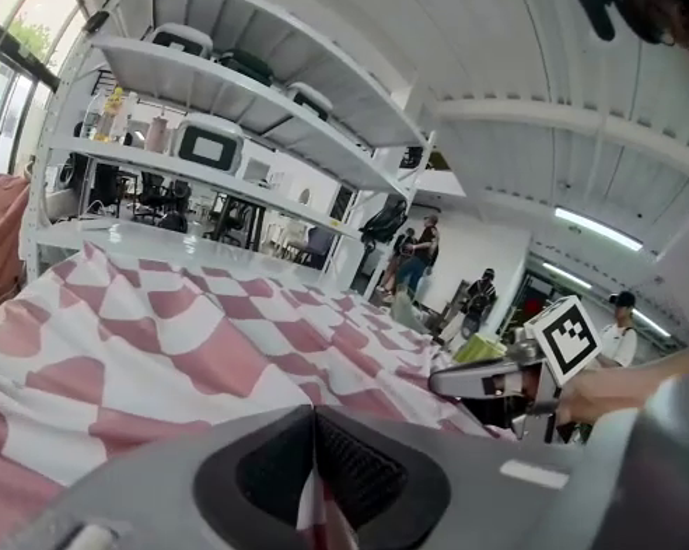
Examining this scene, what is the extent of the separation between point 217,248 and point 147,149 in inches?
29.00

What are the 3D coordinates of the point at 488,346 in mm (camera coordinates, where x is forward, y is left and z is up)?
(1494, -1156, -529)

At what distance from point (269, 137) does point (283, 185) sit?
4.66 meters

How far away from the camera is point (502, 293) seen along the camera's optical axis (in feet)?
13.88

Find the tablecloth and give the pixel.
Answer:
[188, 340]

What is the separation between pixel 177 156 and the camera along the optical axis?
675 mm

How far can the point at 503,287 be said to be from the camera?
13.907 feet

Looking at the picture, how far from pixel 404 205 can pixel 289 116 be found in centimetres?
97.9

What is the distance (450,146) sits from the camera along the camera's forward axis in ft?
8.67

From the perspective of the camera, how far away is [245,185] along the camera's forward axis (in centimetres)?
83.1

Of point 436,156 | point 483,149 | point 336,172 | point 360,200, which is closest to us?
point 336,172

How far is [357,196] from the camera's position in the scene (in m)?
2.02

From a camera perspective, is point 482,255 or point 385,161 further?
point 482,255

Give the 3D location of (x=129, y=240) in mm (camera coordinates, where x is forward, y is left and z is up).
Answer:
(679, 960, 197)

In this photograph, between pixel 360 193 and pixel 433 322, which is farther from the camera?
pixel 433 322

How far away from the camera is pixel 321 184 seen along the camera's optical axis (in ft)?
14.75

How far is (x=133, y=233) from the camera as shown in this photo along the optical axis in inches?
30.51

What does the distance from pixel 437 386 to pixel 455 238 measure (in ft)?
18.35
